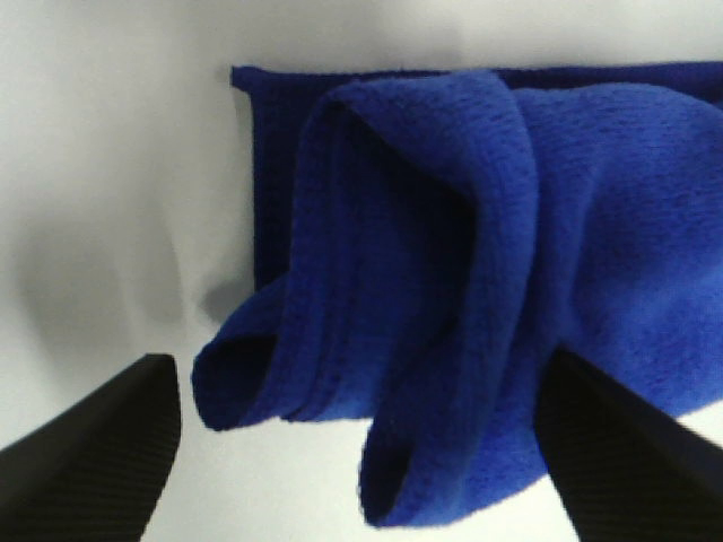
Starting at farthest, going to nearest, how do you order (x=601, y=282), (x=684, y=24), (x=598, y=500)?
(x=684, y=24) > (x=601, y=282) > (x=598, y=500)

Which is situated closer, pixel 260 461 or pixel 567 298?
pixel 567 298

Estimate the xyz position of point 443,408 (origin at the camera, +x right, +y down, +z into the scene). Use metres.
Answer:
(0.015, 0.029, 0.101)

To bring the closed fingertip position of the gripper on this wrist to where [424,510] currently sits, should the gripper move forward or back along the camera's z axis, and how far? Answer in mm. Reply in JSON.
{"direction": "back", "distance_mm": 21}

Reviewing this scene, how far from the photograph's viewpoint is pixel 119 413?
92 millimetres

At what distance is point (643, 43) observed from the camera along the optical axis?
5.67 inches

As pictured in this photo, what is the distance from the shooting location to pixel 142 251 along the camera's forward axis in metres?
0.130

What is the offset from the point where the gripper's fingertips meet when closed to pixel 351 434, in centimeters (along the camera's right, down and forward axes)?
(-0.2, 2.3, 4.2)

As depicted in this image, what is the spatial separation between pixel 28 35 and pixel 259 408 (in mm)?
86

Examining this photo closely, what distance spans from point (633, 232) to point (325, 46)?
0.253 feet

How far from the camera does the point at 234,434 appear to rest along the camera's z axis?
15.2 centimetres

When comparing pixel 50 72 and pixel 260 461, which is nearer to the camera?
pixel 50 72

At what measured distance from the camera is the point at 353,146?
0.107 m

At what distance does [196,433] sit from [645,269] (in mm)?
117

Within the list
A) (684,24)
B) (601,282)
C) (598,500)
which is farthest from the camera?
(684,24)

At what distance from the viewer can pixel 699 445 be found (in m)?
0.083

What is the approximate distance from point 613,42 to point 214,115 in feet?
0.330

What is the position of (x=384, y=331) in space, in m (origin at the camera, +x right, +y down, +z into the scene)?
(0.005, 0.017, 0.109)

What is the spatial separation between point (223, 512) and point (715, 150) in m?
0.156

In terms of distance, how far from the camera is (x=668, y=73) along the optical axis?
14.6 centimetres

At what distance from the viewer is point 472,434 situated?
0.323 ft

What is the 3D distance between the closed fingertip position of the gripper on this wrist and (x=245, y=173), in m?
0.056

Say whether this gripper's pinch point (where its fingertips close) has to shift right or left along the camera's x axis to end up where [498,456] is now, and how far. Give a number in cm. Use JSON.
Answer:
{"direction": "right", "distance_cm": 2.7}

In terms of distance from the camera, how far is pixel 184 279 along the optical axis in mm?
135

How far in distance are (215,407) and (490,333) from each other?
0.057 metres

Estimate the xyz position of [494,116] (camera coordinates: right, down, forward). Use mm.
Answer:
(23, -22, 96)

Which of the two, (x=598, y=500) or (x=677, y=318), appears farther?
(x=677, y=318)
